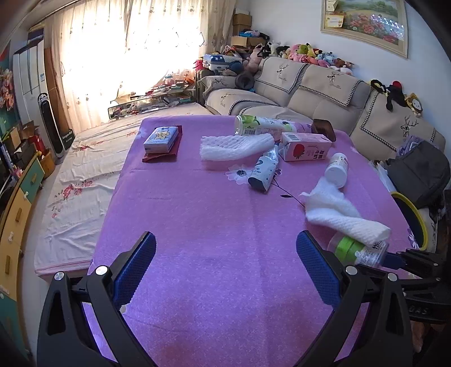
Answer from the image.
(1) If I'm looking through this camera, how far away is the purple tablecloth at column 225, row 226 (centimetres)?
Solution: Approximately 21.9 centimetres
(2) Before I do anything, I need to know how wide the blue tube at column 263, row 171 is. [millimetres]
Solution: Approximately 34 millimetres
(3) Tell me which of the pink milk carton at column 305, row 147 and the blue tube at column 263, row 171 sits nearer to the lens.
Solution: The blue tube
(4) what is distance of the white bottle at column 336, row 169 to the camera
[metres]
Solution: Approximately 0.259 metres
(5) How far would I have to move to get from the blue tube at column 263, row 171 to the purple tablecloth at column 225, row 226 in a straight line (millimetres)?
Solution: Approximately 110 millimetres
